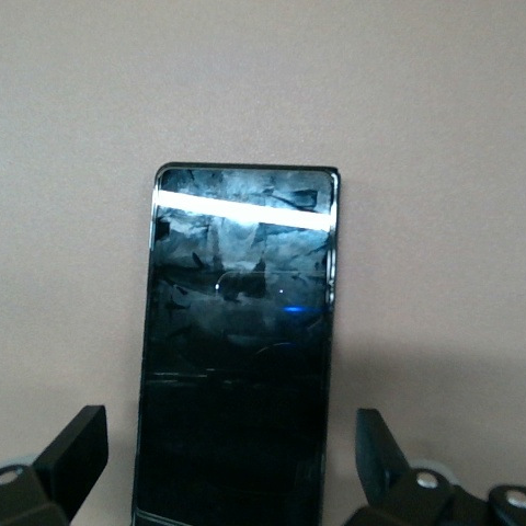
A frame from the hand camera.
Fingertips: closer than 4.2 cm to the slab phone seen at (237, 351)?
Yes.

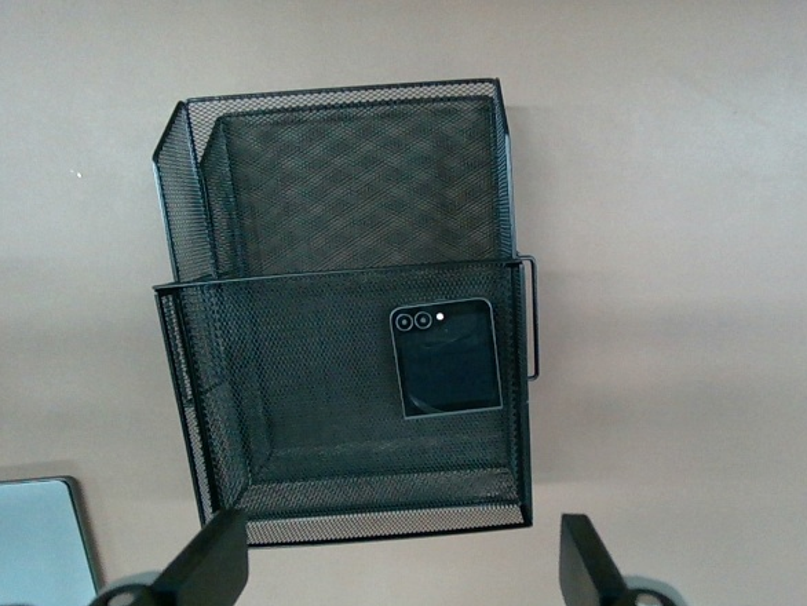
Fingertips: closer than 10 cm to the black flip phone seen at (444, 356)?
No.

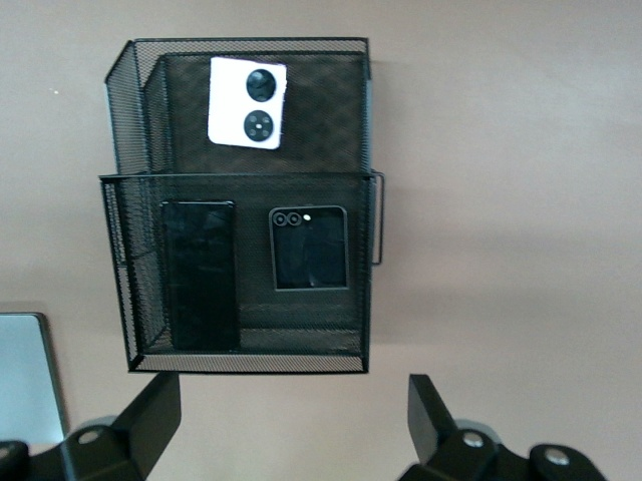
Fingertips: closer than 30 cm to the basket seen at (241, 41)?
No.

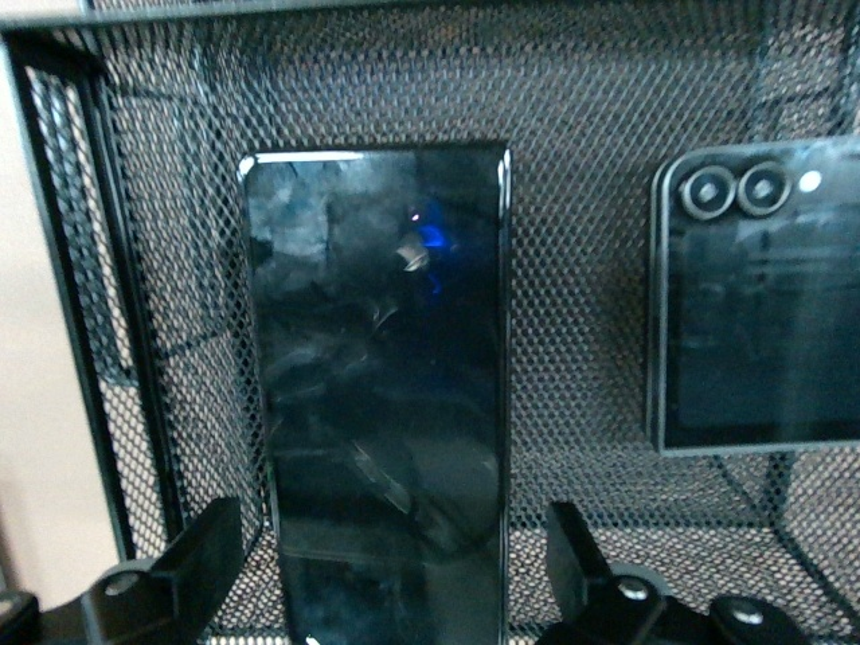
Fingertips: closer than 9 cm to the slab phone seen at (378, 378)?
Yes.

